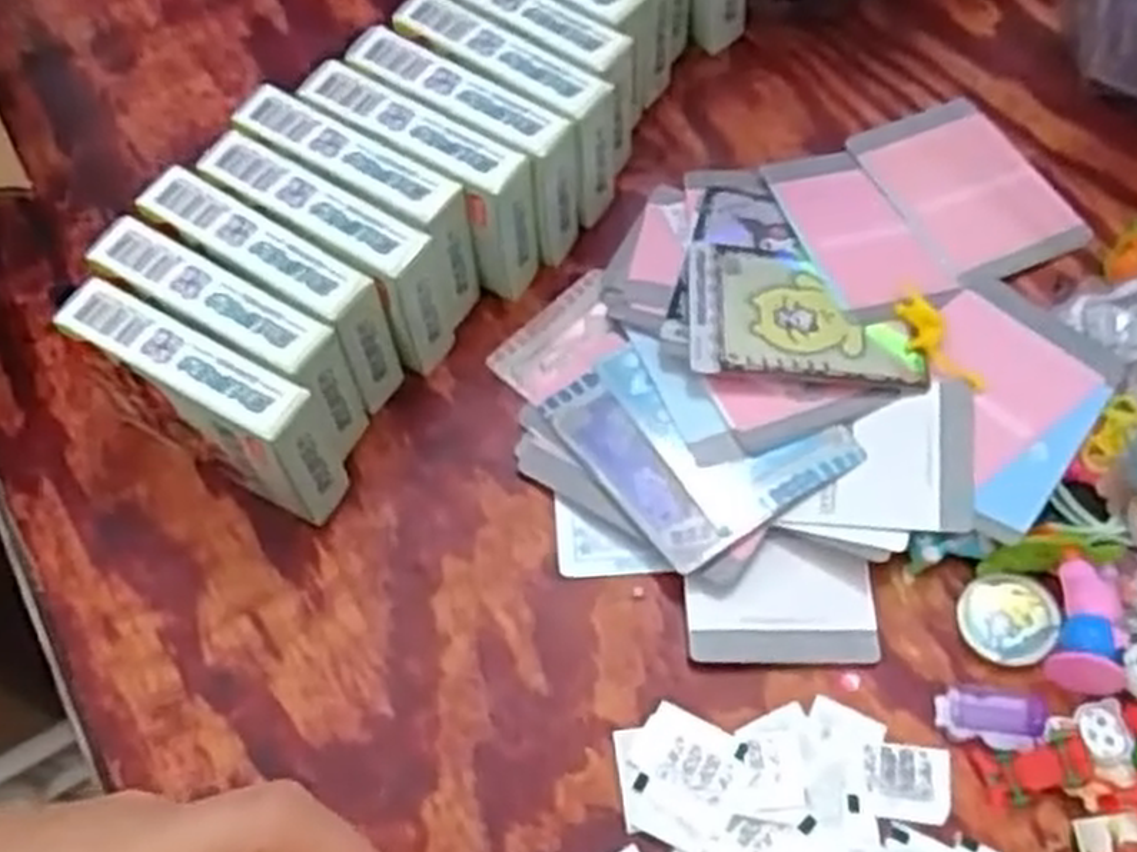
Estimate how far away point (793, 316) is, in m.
0.429
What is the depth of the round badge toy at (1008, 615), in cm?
38.4
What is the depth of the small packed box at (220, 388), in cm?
39.7
